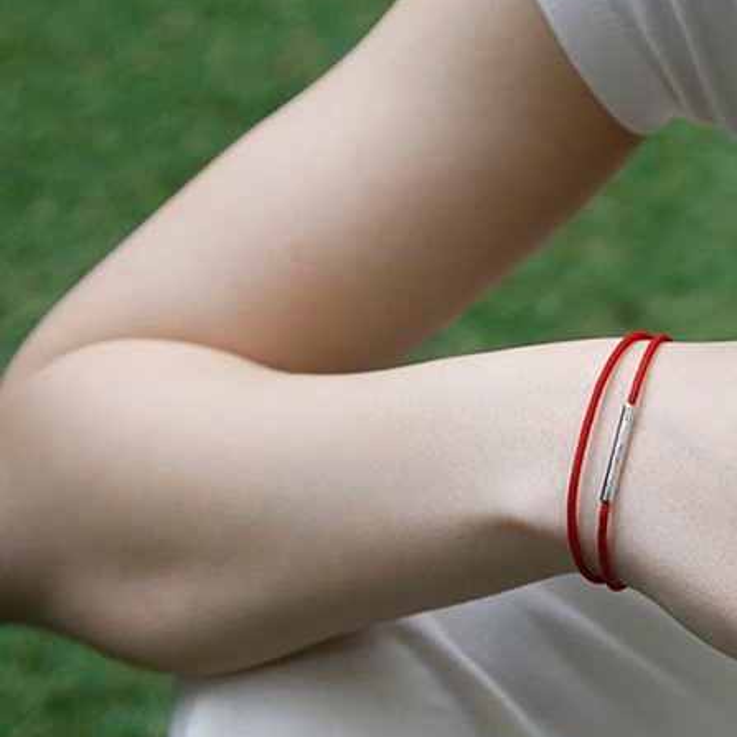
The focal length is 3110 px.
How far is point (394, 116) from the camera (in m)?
0.792
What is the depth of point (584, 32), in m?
0.767
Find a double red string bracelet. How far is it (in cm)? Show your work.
Location: (614, 459)
Edges: (584, 574), (633, 330)
Size in pixels = √((633 − 584)² + (574 − 330)²) = 249 px
Physical size ≈ 5.6 cm
Depth = focal length × physical size ÷ size in pixels = 3110 × 5.6 ÷ 249 = 69.9 cm
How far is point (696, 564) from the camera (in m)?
0.692
